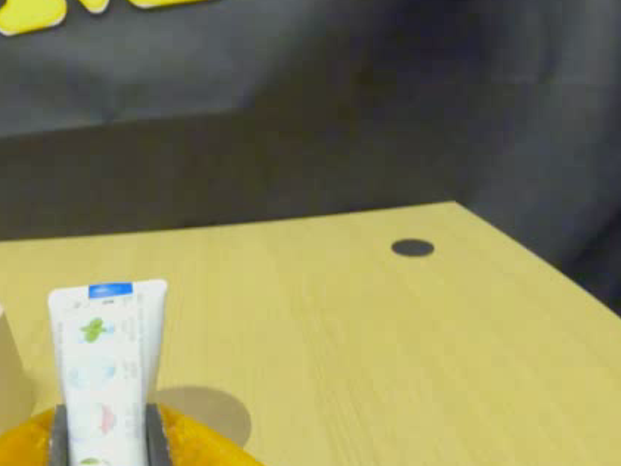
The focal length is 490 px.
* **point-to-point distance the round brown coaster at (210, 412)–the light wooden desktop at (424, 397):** 0.158 m
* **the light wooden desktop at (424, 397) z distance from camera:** 0.331 m
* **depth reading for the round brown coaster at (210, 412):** 0.315 m
